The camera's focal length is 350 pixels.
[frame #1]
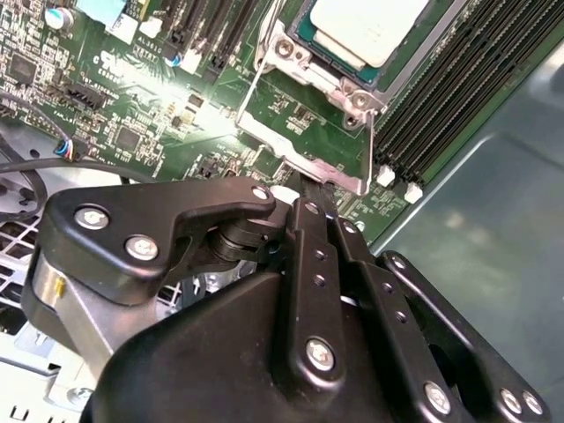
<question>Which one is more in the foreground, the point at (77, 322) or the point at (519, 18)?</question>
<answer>the point at (77, 322)</answer>
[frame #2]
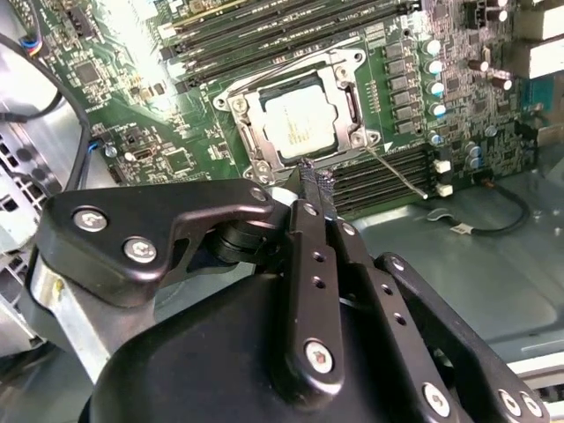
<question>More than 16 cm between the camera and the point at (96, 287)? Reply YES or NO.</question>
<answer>NO</answer>
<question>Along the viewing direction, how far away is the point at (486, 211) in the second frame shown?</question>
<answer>24.3 cm</answer>
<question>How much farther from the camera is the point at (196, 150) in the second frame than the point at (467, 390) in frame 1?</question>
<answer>16.5 cm</answer>
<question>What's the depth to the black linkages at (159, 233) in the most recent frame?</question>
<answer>7.8 cm</answer>
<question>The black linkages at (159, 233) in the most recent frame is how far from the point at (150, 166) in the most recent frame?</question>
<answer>19.5 cm</answer>
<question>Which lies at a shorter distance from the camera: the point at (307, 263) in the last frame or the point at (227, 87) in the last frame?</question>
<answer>the point at (307, 263) in the last frame</answer>
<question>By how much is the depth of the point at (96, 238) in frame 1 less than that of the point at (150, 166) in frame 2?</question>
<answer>18.9 cm</answer>
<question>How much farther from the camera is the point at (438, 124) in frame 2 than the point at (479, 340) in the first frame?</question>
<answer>14.9 cm</answer>
